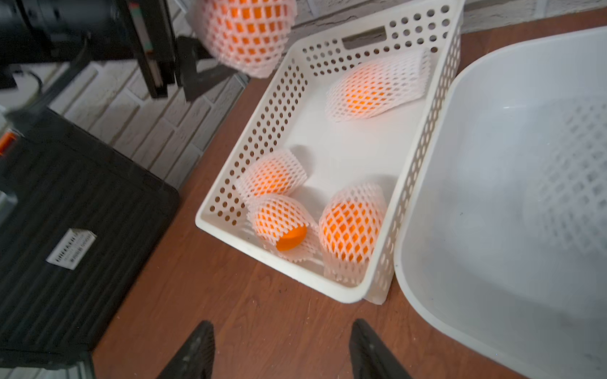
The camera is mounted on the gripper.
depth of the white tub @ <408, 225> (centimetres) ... 20.2
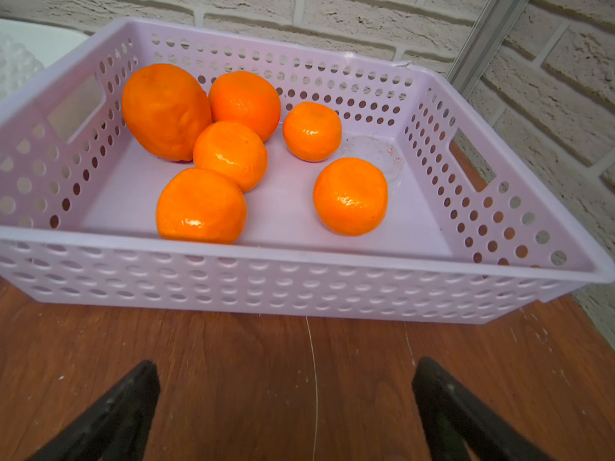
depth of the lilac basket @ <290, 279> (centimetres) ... 12.1
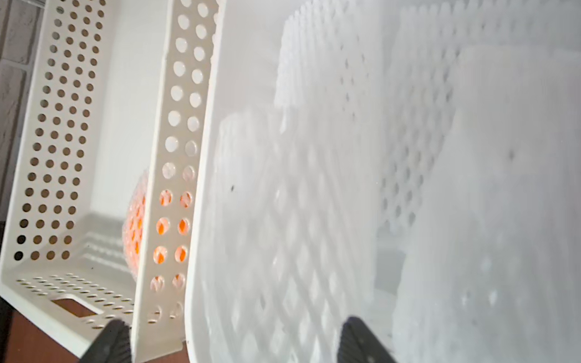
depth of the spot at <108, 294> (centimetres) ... 31.5
